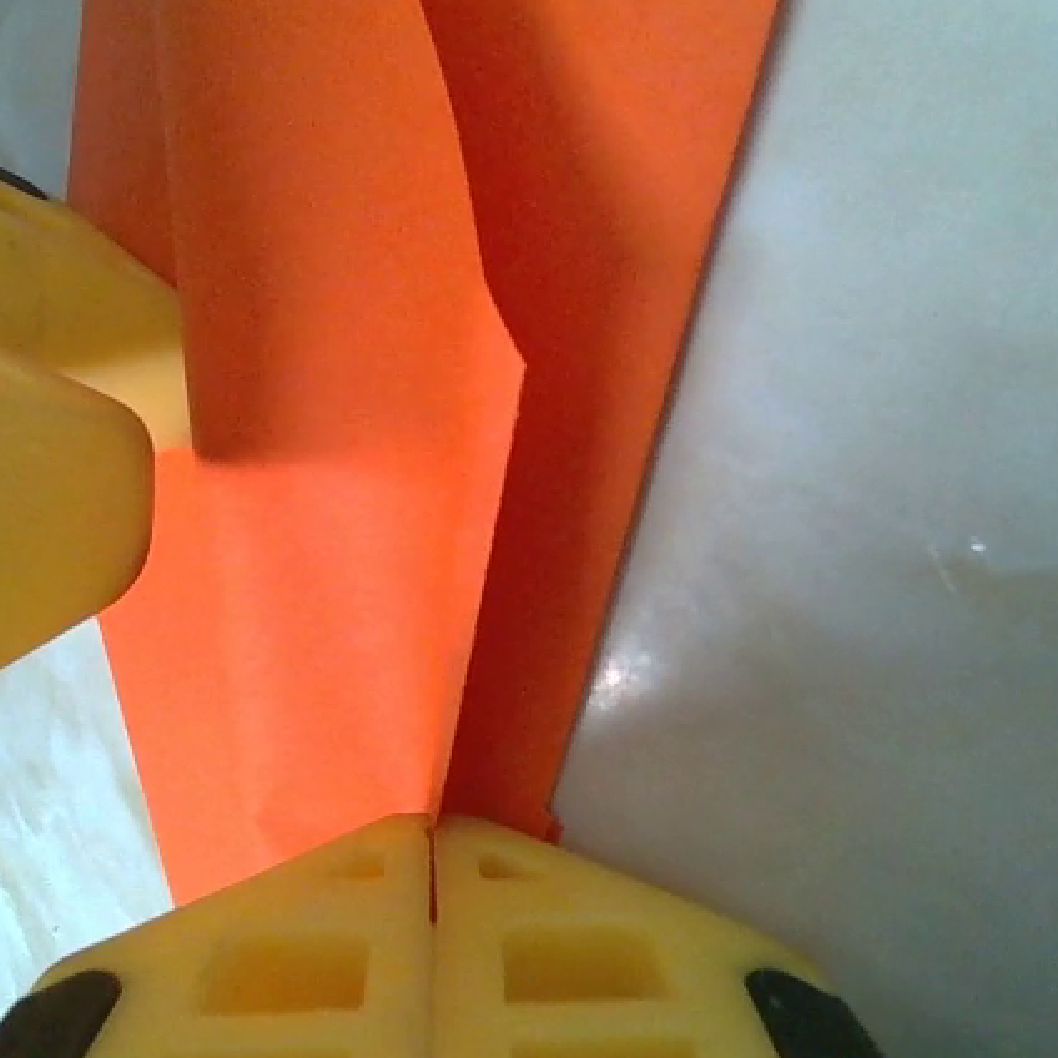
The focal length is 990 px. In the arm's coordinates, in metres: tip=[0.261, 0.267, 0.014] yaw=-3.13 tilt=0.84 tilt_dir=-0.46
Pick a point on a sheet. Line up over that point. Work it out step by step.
Sheet: at (348, 587)
Spot straight below the gripper: (454, 855)
Error right in the image ≈ -0.009 m
Error up in the image ≈ 0.026 m
Image right, in the arm's axes = (cos(yaw), sin(yaw)) = (cos(-3.13), sin(-3.13)) = (-1.000, -0.012)
Image up, in the arm's axes = (-sin(yaw), cos(yaw)) = (0.012, -1.000)
Move = error right × image right + error up × image up = -0.009 × (-1.000, -0.012) + 0.026 × (0.012, -1.000) = (0.009, -0.026) m
Target = tip + move = (0.261, 0.267) + (0.009, -0.026) = (0.270, 0.241) m
Distance to move = √(0.009² + (-0.026)²) = 0.028 m
Lined up before the move (within 0.02 m)? 0.028 ≥ 0.02, so no
